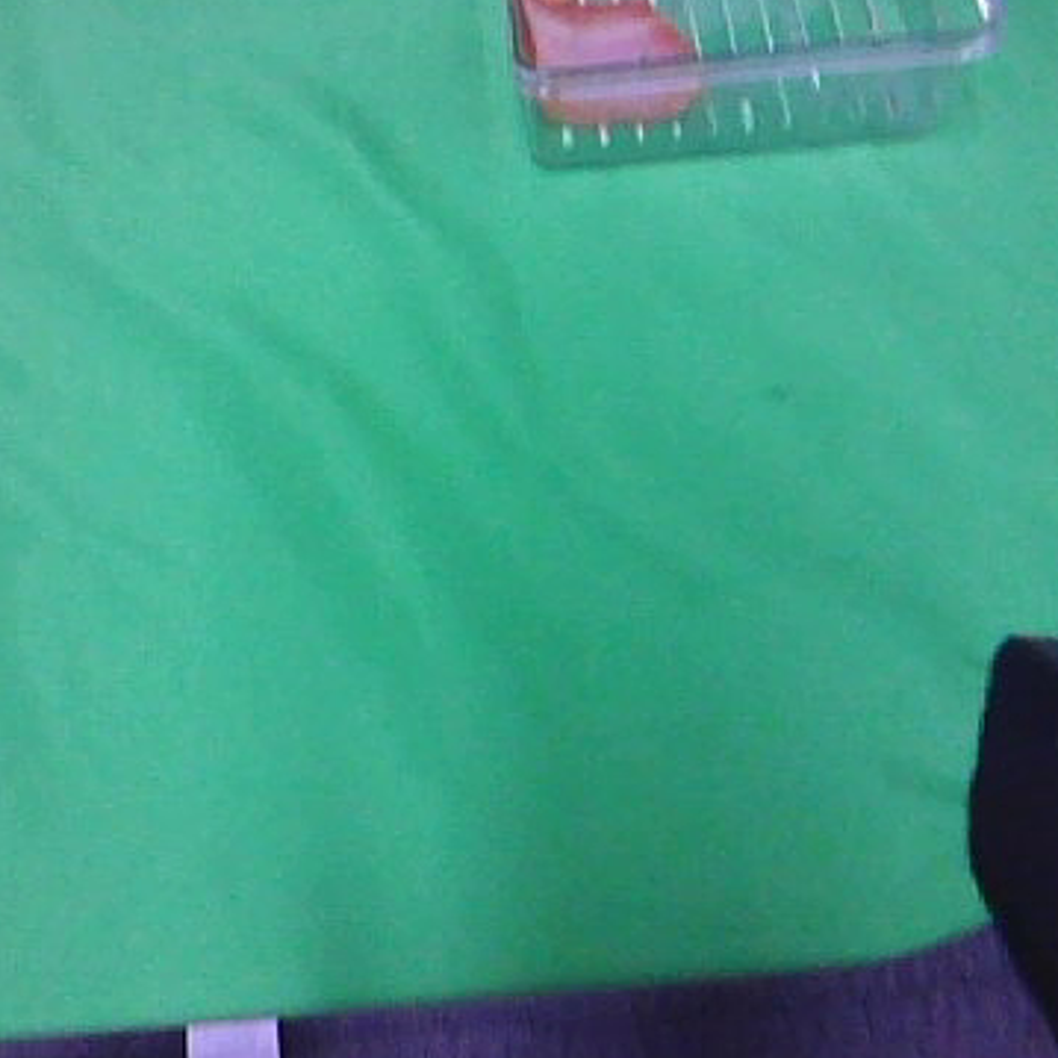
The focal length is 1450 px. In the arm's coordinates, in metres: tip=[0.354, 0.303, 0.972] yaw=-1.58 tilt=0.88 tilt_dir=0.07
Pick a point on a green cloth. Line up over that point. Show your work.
Green cloth: pixel (331, 555)
Going straight down, the gripper lands at: (456, 1030)
Error right in the image ≈ -0.031 m
Error up in the image ≈ 0.113 m
Image right, in the arm's axes = (cos(yaw), sin(yaw)) = (cos(-1.58), sin(-1.58)) = (-0.009, -1.000)
Image up, in the arm's axes = (-sin(yaw), cos(yaw)) = (1.000, -0.009)
Move = error right × image right + error up × image up = -0.031 × (-0.009, -1.000) + 0.113 × (1.000, -0.009) = (0.113, 0.030) m
Goal = tip + move = (0.354, 0.303) + (0.113, 0.030) = (0.467, 0.333) m
Length of the move = √(0.113² + 0.030²) = 0.117 m
Lined up to begin with (within 0.02 m)? 0.117 ≥ 0.02, so no
